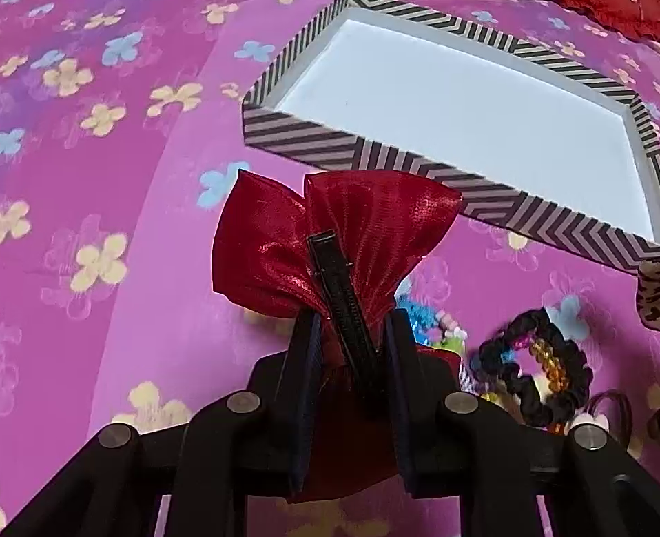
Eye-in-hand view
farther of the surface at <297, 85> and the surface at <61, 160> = The surface at <297, 85>.
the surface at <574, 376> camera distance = 7.7 inches.
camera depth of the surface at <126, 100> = 11.5 inches.
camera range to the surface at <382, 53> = 13.9 inches.
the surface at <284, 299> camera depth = 4.7 inches.
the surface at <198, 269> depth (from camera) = 8.8 inches.
